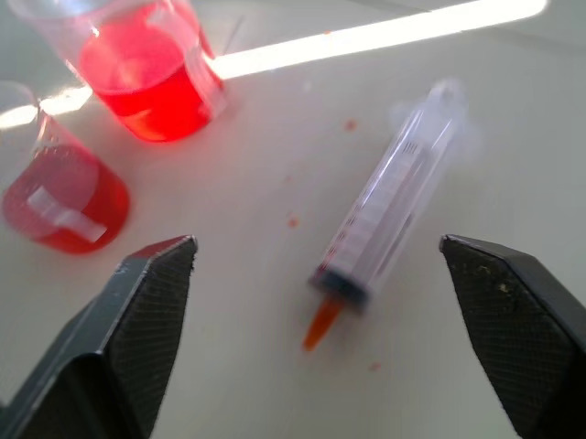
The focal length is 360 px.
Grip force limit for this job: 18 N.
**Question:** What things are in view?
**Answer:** In view are a syringe with an orange tip, two clear containers of red liquid, a few small reddish spots on a pale surface, and two dark gripper fingers.

**Question:** Relative to the camera, is the syringe at (385, 215) nearer than point (530, 333)?
**Answer:** No

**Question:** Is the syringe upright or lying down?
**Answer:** The syringe is lying down on the surface.

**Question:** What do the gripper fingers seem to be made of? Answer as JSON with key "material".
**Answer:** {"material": "black plastic or rubber"}

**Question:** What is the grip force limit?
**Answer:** 18 N

**Question:** Compute the depth of point (350, 283) in camera coordinates. [centimetres] Roughly is fine. Just the number.
**Answer:** 17

**Question:** What's the distance to point (213, 120) from the camera position in centimetres? Roughly is fine. Just the number.
**Answer:** 29

**Question:** what depth is point (486, 248) at
[centimetres] Roughly is fine. Just the number.
**Answer:** 8

